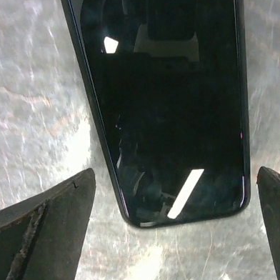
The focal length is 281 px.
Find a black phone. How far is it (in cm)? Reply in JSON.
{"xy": [166, 90], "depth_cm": 13.7}
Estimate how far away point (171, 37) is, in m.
0.128
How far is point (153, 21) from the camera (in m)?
0.125
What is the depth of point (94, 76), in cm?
13.4
